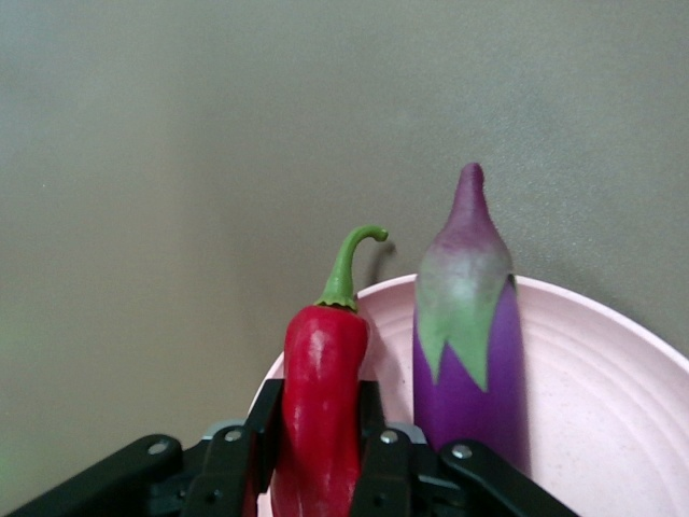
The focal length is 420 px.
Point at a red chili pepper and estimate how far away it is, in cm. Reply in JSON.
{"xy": [321, 388], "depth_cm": 13.5}
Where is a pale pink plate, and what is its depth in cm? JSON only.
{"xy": [603, 421], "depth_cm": 14.6}
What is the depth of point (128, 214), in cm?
29.1
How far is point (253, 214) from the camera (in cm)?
24.2
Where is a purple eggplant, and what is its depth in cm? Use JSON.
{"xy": [468, 333], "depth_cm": 14.7}
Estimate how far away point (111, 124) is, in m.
0.316
